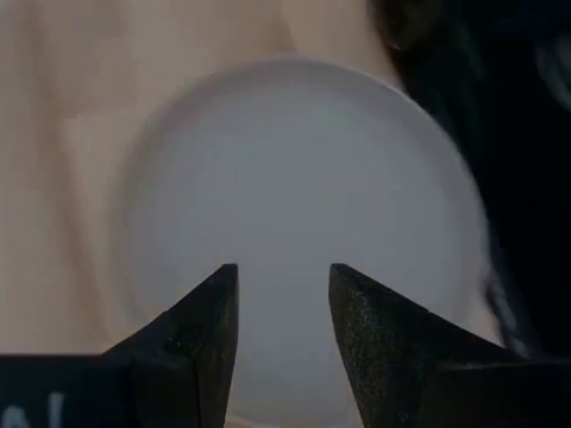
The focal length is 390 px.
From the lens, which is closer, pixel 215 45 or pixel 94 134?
pixel 94 134

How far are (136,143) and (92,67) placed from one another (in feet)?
0.17

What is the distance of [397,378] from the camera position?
6.9 centimetres

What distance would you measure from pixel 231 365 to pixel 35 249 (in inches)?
5.74

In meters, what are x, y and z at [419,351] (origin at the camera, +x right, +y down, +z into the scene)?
(0.021, 0.022, 0.063)

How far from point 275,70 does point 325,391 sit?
180mm

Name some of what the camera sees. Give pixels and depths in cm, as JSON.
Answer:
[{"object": "grey plate", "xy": [301, 203], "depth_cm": 21.4}]

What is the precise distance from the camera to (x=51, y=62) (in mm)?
206

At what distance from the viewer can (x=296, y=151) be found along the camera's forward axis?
0.722 feet

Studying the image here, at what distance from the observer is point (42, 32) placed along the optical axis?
0.21 meters

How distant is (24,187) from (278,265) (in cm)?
13.9

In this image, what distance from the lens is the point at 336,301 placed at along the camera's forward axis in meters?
0.10

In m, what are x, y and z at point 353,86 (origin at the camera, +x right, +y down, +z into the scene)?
(0.041, -0.077, 0.237)

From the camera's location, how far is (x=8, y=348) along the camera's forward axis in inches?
6.72

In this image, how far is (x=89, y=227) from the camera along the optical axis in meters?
0.19

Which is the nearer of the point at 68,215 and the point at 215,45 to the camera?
the point at 68,215

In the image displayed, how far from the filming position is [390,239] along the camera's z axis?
0.22m

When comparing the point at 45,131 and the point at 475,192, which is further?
the point at 475,192
